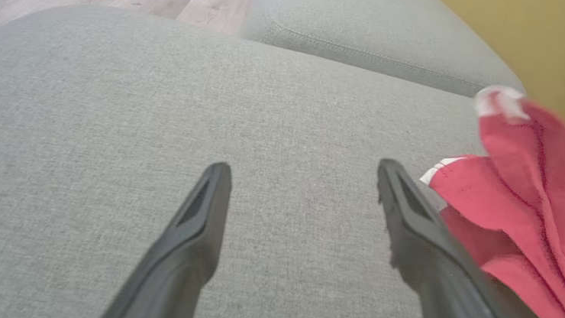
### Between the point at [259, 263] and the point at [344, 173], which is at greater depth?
The point at [344, 173]

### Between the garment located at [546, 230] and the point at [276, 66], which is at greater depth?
The point at [276, 66]

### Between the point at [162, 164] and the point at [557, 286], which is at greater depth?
The point at [162, 164]

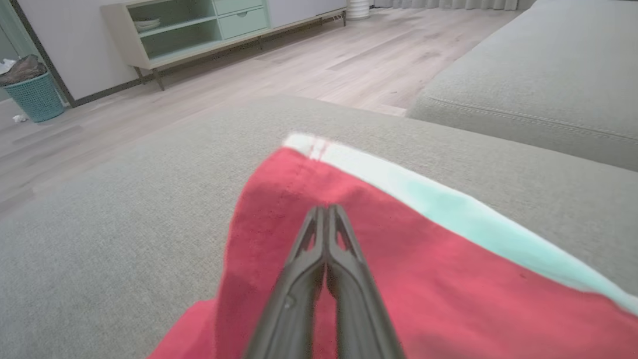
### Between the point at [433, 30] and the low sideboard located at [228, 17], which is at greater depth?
The point at [433, 30]

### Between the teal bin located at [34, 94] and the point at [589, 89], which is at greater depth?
The teal bin located at [34, 94]

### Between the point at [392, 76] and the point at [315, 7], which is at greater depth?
The point at [315, 7]

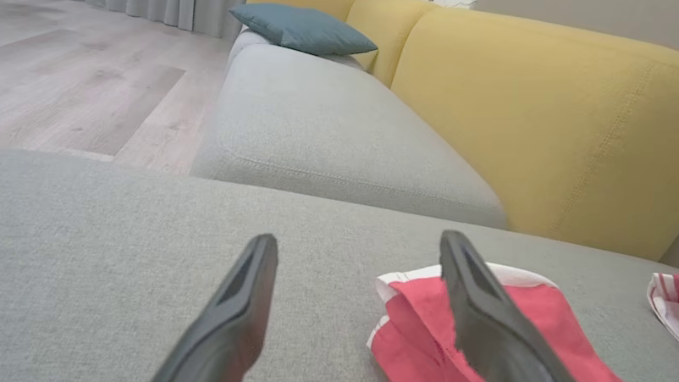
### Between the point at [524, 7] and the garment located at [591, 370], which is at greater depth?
The point at [524, 7]

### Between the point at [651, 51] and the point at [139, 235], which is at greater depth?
The point at [651, 51]

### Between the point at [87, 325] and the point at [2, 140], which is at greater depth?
The point at [2, 140]

